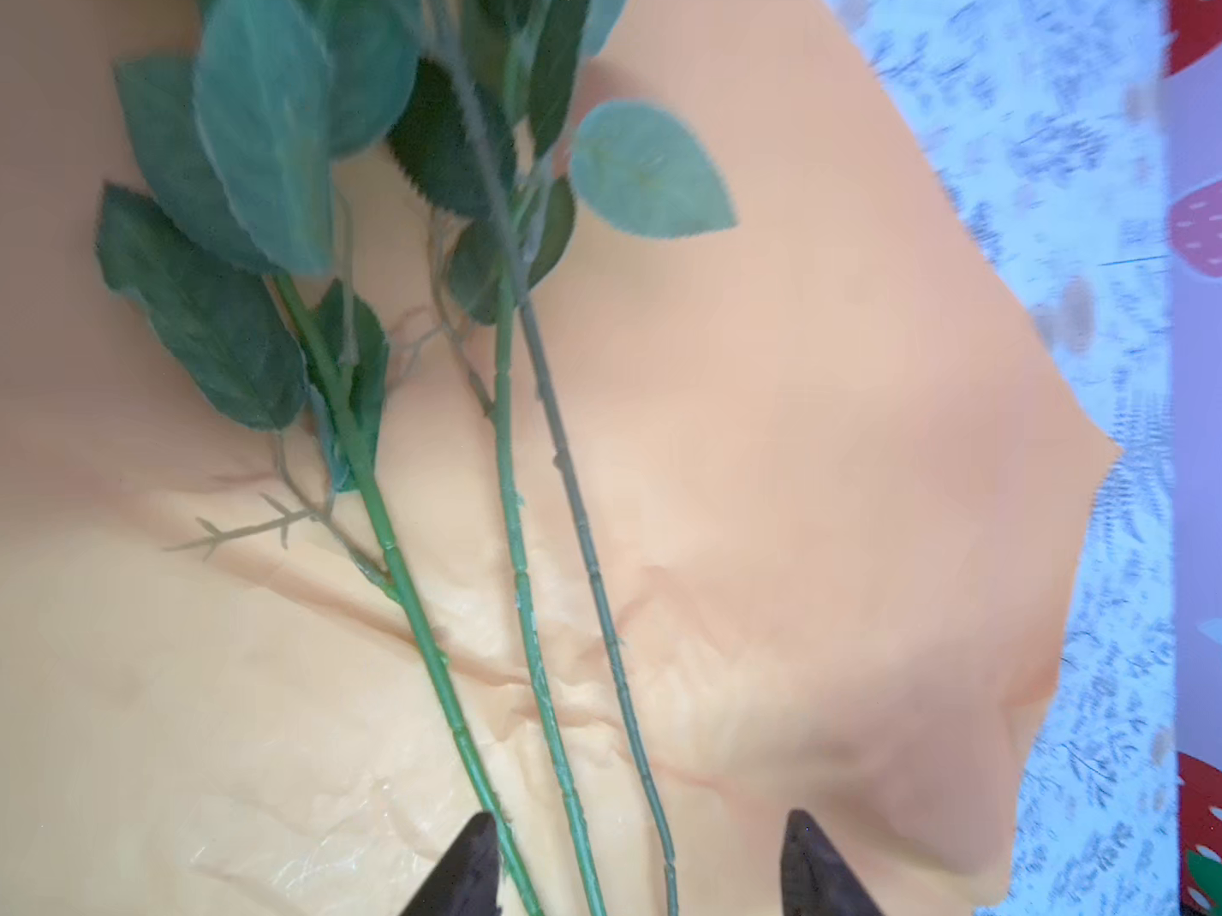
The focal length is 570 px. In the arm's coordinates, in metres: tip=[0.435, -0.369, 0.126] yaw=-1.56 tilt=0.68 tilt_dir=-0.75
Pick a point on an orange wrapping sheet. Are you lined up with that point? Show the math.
Orange wrapping sheet: pixel (163, 799)
Going straight down, the gripper lands at: (484, 688)
Gap right in the image ≈ -0.079 m
Gap up in the image ≈ -0.015 m
Image right, in the arm's axes = (cos(yaw), sin(yaw)) = (cos(-1.56), sin(-1.56)) = (0.011, -1.000)
Image up, in the arm's axes = (-sin(yaw), cos(yaw)) = (1.000, 0.011)
Move = gap right · image right + gap up · image up = -0.079 · (0.011, -1.000) + (-0.015) · (1.000, 0.011) = (-0.016, 0.079) m
New position = tip + move = (0.435, -0.369) + (-0.016, 0.079) = (0.419, -0.290) m
Length of the move = √((-0.016)² + 0.079²) = 0.081 m
Lined up (within 0.02 m)? 0.081 ≥ 0.02, so no
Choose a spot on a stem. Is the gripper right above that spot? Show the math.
Stem: pixel (362, 463)
Going straight down, the gripper lands at: (484, 688)
Gap right in the image ≈ -0.035 m
Gap up in the image ≈ 0.064 m
Image right, in the arm's axes = (cos(yaw), sin(yaw)) = (cos(-1.56), sin(-1.56)) = (0.011, -1.000)
Image up, in the arm's axes = (-sin(yaw), cos(yaw)) = (1.000, 0.011)
Move = gap right · image right + gap up · image up = -0.035 · (0.011, -1.000) + 0.064 · (1.000, 0.011) = (0.064, 0.036) m
New position = tip + move = (0.435, -0.369) + (0.064, 0.036) = (0.499, -0.333) m
Length of the move = √(0.064² + 0.036²) = 0.073 m
Lined up (within 0.02 m)? 0.073 ≥ 0.02, so no
